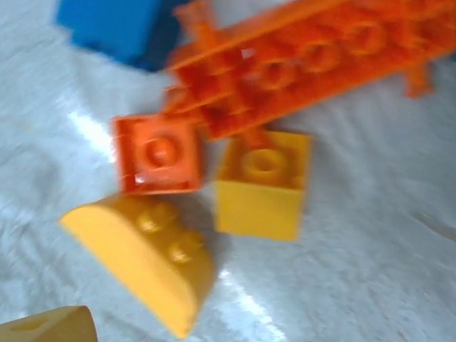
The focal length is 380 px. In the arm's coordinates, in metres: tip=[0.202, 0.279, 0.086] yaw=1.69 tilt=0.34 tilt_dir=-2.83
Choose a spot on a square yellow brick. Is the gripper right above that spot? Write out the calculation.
Square yellow brick: at (261, 182)
Where the gripper would land: (287, 243)
Gap right in the picture ≈ -0.007 m
Gap up in the picture ≈ 0.030 m
Picture right, in the arm's axes = (cos(yaw), sin(yaw)) = (cos(1.69), sin(1.69)) = (-0.119, 0.993)
Picture up, in the arm's axes = (-sin(yaw), cos(yaw)) = (-0.993, -0.119)
Move = gap right · picture right + gap up · picture up = -0.007 · (-0.119, 0.993) + 0.030 · (-0.993, -0.119) = (-0.029, -0.011) m
New position = tip + move = (0.202, 0.279) + (-0.029, -0.011) = (0.173, 0.268) m
Distance to move = √((-0.029)² + (-0.011)²) = 0.031 m
Lined up (within 0.02 m)? 0.031 ≥ 0.02, so no
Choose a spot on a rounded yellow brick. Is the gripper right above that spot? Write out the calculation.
Rounded yellow brick: at (147, 256)
Where the gripper would land: (287, 243)
Gap right in the picture ≈ -0.050 m
Gap up in the picture ≈ 0.005 m (measured in the arm's xy plane; from this camera angle, the point appears below the landing spot)
Picture right, in the arm's axes = (cos(yaw), sin(yaw)) = (cos(1.69), sin(1.69)) = (-0.119, 0.993)
Picture up, in the arm's axes = (-sin(yaw), cos(yaw)) = (-0.993, -0.119)
Move = gap right · picture right + gap up · picture up = -0.050 · (-0.119, 0.993) + 0.005 · (-0.993, -0.119) = (0.001, -0.050) m
New position = tip + move = (0.202, 0.279) + (0.001, -0.050) = (0.203, 0.229) m
Distance to move = √(0.001² + (-0.050)²) = 0.050 m
Lined up (within 0.02 m)? 0.050 ≥ 0.02, so no
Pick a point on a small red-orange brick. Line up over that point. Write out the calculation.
Small red-orange brick: at (158, 153)
Where the gripper would land: (287, 243)
Gap right in the picture ≈ -0.050 m
Gap up in the picture ≈ 0.041 m
Picture right, in the arm's axes = (cos(yaw), sin(yaw)) = (cos(1.69), sin(1.69)) = (-0.119, 0.993)
Picture up, in the arm's axes = (-sin(yaw), cos(yaw)) = (-0.993, -0.119)
Move = gap right · picture right + gap up · picture up = -0.050 · (-0.119, 0.993) + 0.041 · (-0.993, -0.119) = (-0.035, -0.055) m
New position = tip + move = (0.202, 0.279) + (-0.035, -0.055) = (0.167, 0.224) m
Distance to move = √((-0.035)² + (-0.055)²) = 0.065 m
Lined up before the move (within 0.02 m)? 0.065 ≥ 0.02, so no
